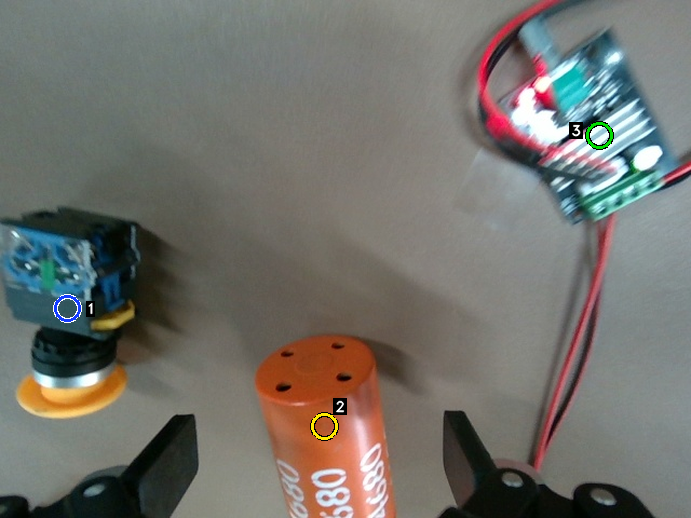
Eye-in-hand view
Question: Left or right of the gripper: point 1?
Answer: left

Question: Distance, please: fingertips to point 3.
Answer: 13.8 centimeters

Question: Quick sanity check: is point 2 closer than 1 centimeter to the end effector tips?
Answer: nope

